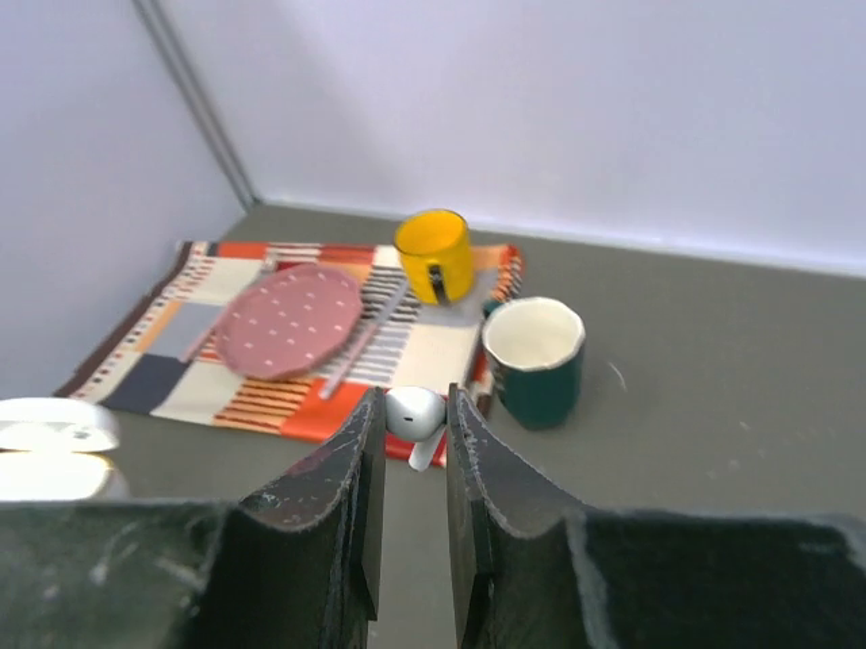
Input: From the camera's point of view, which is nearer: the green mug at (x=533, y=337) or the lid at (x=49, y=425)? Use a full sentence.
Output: Of the two, the green mug at (x=533, y=337) and the lid at (x=49, y=425), the one nearest the camera is the lid.
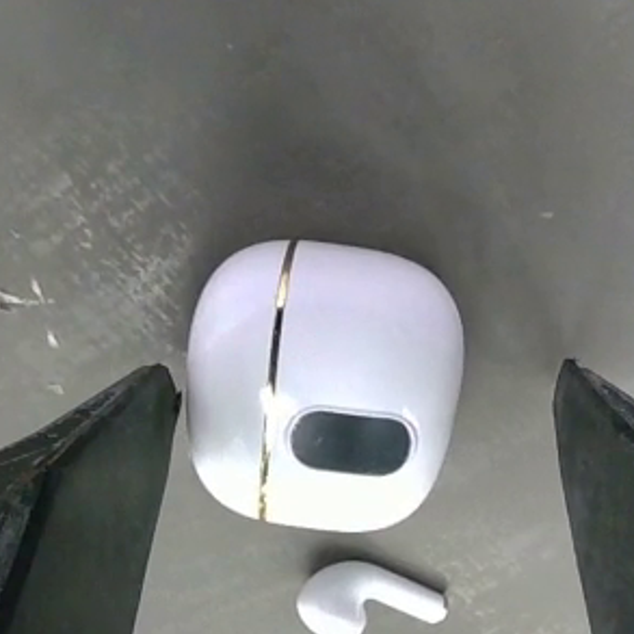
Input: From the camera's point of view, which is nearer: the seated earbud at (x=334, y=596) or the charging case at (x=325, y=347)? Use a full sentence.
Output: Of the two, the seated earbud at (x=334, y=596) and the charging case at (x=325, y=347), the one nearest the camera is the charging case.
